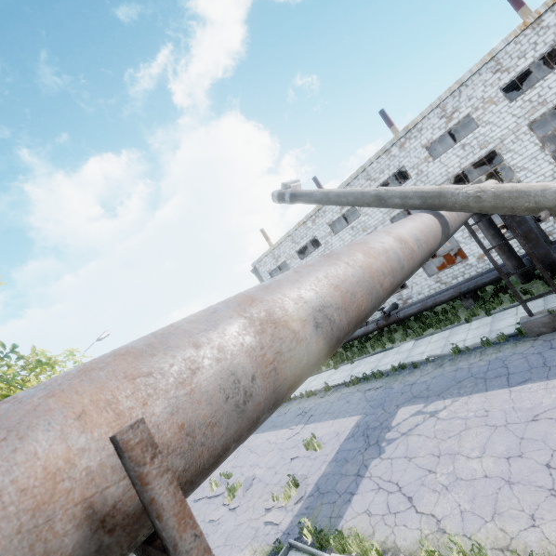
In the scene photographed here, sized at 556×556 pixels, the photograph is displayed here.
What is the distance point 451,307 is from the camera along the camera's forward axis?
60.4 ft

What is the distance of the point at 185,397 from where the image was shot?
96cm

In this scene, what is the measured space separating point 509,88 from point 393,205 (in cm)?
3075

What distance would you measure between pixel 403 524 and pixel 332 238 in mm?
20958

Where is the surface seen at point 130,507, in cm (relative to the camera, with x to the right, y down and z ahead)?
(-38, 59, 79)

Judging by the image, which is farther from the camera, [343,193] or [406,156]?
[406,156]

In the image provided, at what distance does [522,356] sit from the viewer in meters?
9.46

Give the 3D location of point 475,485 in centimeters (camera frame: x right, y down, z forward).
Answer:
(416, 436, 626)

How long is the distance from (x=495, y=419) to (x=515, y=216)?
835 cm

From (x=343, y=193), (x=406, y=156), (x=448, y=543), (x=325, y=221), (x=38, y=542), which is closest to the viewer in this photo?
(x=38, y=542)

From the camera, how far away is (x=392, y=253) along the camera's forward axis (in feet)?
7.89

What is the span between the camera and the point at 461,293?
53.3 ft

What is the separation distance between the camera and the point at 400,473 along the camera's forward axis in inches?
309

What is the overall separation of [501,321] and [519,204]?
11.9m

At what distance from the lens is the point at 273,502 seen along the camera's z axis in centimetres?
996

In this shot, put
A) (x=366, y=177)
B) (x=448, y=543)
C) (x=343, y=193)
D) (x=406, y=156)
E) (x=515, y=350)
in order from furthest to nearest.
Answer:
1. (x=366, y=177)
2. (x=406, y=156)
3. (x=515, y=350)
4. (x=448, y=543)
5. (x=343, y=193)

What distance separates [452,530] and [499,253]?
35.5 feet

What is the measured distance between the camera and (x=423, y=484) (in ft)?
23.2

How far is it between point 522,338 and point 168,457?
13.2 metres

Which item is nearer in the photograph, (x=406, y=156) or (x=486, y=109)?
(x=486, y=109)

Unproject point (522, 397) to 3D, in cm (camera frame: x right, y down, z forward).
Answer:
(647, 314, 779)

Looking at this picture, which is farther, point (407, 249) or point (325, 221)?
point (325, 221)

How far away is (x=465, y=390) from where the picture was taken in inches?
377
